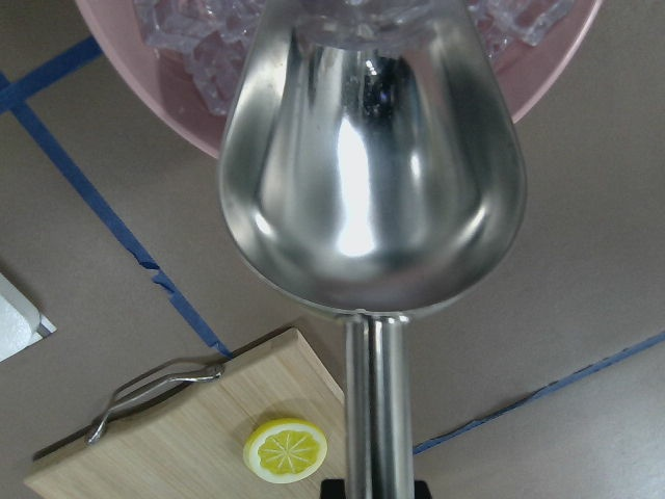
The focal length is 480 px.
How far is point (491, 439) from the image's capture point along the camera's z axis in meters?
0.446

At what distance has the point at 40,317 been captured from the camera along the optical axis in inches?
12.63

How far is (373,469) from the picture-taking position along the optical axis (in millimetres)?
104

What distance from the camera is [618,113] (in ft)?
1.024

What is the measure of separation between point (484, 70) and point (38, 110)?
0.244 meters

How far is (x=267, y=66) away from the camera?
123mm

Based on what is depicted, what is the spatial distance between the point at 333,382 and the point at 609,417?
0.280 metres

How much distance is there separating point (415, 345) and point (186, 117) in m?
0.260

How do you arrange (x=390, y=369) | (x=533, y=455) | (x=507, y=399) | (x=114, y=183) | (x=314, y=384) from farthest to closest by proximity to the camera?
(x=533, y=455) → (x=507, y=399) → (x=314, y=384) → (x=114, y=183) → (x=390, y=369)

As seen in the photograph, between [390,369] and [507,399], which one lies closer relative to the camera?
[390,369]

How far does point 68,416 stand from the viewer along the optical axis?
0.362 meters

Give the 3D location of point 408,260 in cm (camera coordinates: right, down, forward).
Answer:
(1.9, 0.3, 11.9)

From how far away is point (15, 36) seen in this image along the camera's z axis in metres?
0.245

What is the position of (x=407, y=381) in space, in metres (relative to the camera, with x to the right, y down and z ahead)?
(0.017, 0.031, 0.112)

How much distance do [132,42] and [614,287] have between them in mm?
377

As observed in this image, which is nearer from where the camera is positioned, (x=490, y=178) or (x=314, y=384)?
(x=490, y=178)

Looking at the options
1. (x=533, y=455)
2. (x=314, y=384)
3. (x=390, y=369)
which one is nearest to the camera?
(x=390, y=369)

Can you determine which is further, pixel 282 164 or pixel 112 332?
pixel 112 332

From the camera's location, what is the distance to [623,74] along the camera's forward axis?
0.985 ft

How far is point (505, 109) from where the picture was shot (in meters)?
0.132

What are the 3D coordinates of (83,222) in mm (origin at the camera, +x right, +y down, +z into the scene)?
(-154, -15, 295)

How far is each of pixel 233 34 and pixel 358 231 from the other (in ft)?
0.434

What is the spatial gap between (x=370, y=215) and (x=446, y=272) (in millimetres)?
24
